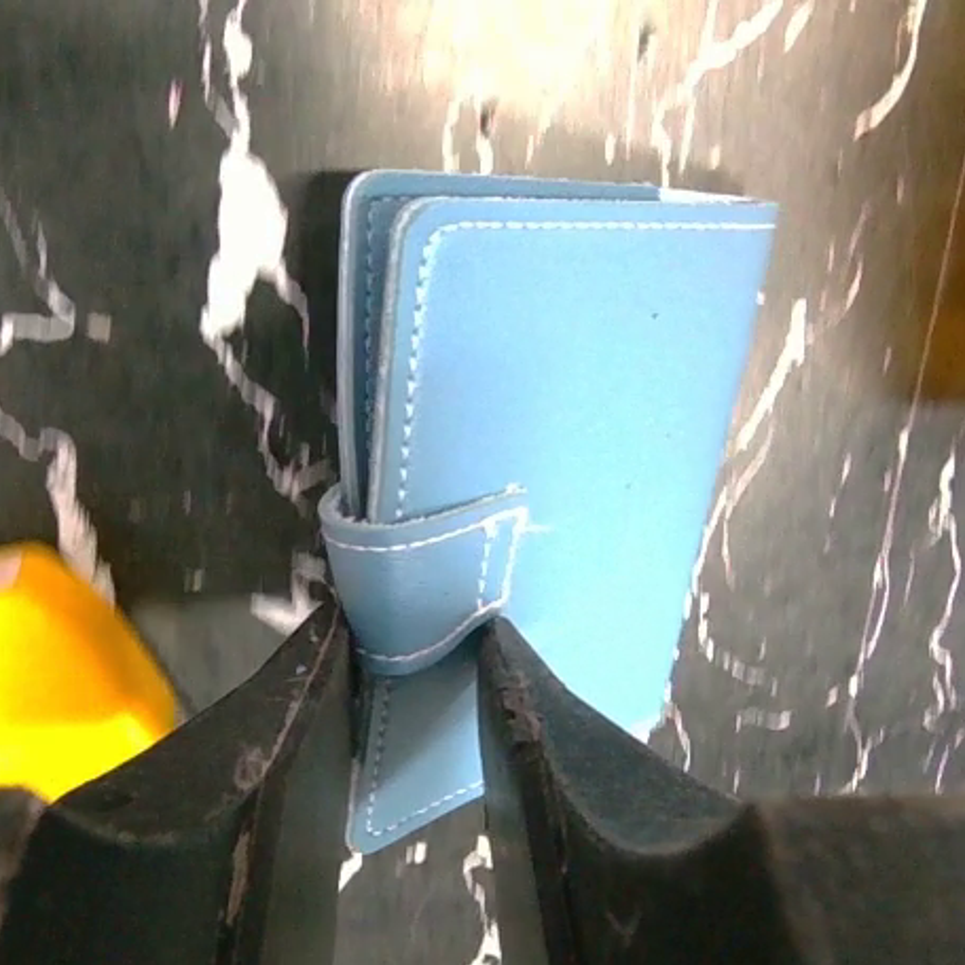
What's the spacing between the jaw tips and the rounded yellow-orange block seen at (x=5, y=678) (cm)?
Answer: ~6.7cm.
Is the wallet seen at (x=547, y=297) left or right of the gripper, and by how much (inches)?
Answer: 0.7in right.
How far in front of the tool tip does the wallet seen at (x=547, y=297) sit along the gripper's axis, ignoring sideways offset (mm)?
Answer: ~22mm.
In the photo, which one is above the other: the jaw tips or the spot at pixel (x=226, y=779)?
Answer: The jaw tips.
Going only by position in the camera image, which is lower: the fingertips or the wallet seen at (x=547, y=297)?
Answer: The fingertips.
